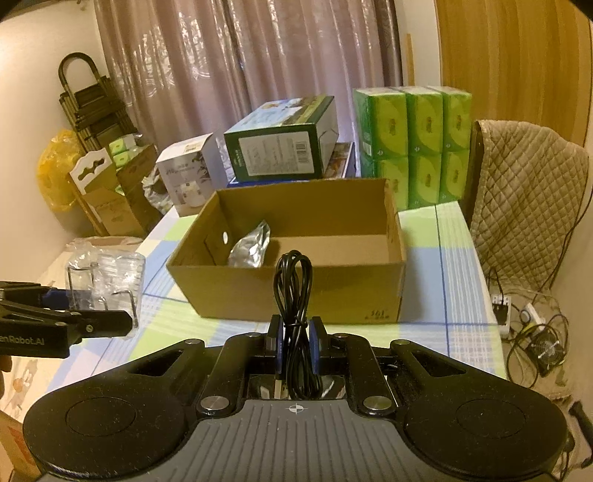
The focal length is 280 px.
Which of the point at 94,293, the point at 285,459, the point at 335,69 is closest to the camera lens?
the point at 285,459

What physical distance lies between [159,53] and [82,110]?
2.080 ft

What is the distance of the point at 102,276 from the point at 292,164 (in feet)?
1.472

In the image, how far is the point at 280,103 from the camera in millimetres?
662

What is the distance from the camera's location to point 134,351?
0.425 meters

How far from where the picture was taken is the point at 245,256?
493 millimetres

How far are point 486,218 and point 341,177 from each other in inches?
16.54

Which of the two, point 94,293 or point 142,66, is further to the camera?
point 142,66

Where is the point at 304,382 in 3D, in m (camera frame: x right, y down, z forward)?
(0.003, 0.052, 0.107)

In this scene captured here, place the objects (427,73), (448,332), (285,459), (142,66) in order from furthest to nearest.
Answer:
(142,66) → (427,73) → (448,332) → (285,459)

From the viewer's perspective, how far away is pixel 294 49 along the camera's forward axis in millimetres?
1161

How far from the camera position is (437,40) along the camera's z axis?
16.98 inches

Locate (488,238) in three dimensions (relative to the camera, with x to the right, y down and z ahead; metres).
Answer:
(0.532, -0.051, 0.638)

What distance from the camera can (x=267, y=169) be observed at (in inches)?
22.67

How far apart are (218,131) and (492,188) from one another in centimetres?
156.8

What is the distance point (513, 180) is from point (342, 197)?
478mm

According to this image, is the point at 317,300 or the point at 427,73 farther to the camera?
the point at 427,73

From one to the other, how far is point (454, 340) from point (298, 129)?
0.456 metres

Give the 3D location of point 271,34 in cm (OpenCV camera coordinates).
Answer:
(-13.2, -116.6, 110.4)

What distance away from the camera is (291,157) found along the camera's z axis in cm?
54.1

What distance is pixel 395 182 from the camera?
0.541 meters

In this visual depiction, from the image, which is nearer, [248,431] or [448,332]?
[248,431]

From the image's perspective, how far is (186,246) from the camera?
0.431 metres
